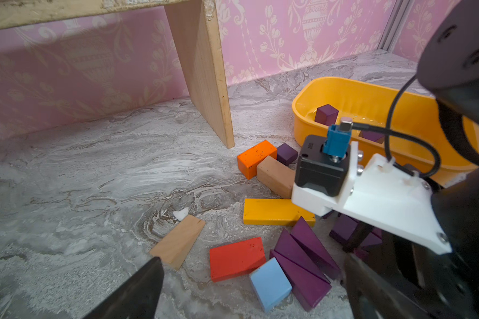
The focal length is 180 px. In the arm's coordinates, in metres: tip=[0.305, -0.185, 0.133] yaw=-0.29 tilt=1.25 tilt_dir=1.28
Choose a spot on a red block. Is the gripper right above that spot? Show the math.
Red block: pixel (238, 258)
Where the gripper would land: (255, 306)
Error right in the image ~ -0.018 m
Error up in the image ~ 0.037 m
Image right, in the arm's axes = (cos(yaw), sin(yaw)) = (cos(-0.29), sin(-0.29)) = (0.958, -0.286)
Image up, in the arm's axes = (-sin(yaw), cos(yaw)) = (0.286, 0.958)
Move = error right * image right + error up * image up = -0.018 * (0.958, -0.286) + 0.037 * (0.286, 0.958) = (-0.007, 0.041) m
Goal = tip + move = (0.305, -0.185) + (-0.007, 0.041) = (0.298, -0.144) m
Distance to move = sqrt((-0.007)**2 + 0.041**2) = 0.042 m
Lined up (within 0.02 m)? 0.042 >= 0.02, so no
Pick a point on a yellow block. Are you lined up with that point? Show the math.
Yellow block: pixel (265, 212)
Where the gripper would land: (255, 306)
Error right in the image ~ 0.014 m
Error up in the image ~ 0.090 m
Image right, in the arm's axes = (cos(yaw), sin(yaw)) = (cos(-0.29), sin(-0.29)) = (0.958, -0.286)
Image up, in the arm's axes = (-sin(yaw), cos(yaw)) = (0.286, 0.958)
Move = error right * image right + error up * image up = 0.014 * (0.958, -0.286) + 0.090 * (0.286, 0.958) = (0.039, 0.082) m
Goal = tip + move = (0.305, -0.185) + (0.039, 0.082) = (0.344, -0.103) m
Distance to move = sqrt(0.039**2 + 0.082**2) = 0.091 m
Lined up (within 0.02 m)? 0.091 >= 0.02, so no
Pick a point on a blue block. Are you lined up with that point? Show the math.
Blue block: pixel (268, 280)
Where the gripper would land: (255, 306)
Error right in the image ~ 0.013 m
Error up in the image ~ 0.014 m
Image right, in the arm's axes = (cos(yaw), sin(yaw)) = (cos(-0.29), sin(-0.29)) = (0.958, -0.286)
Image up, in the arm's axes = (-sin(yaw), cos(yaw)) = (0.286, 0.958)
Move = error right * image right + error up * image up = 0.013 * (0.958, -0.286) + 0.014 * (0.286, 0.958) = (0.016, 0.010) m
Goal = tip + move = (0.305, -0.185) + (0.016, 0.010) = (0.321, -0.175) m
Distance to move = sqrt(0.016**2 + 0.010**2) = 0.019 m
Lined up (within 0.02 m)? 0.019 < 0.02, so yes
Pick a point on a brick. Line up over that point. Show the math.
Brick: pixel (251, 157)
Where the gripper would land: (255, 306)
Error right in the image ~ -0.005 m
Error up in the image ~ 0.167 m
Image right, in the arm's axes = (cos(yaw), sin(yaw)) = (cos(-0.29), sin(-0.29)) = (0.958, -0.286)
Image up, in the arm's axes = (-sin(yaw), cos(yaw)) = (0.286, 0.958)
Move = error right * image right + error up * image up = -0.005 * (0.958, -0.286) + 0.167 * (0.286, 0.958) = (0.043, 0.161) m
Goal = tip + move = (0.305, -0.185) + (0.043, 0.161) = (0.348, -0.024) m
Distance to move = sqrt(0.043**2 + 0.161**2) = 0.167 m
Lined up already (within 0.02 m)? 0.167 >= 0.02, so no
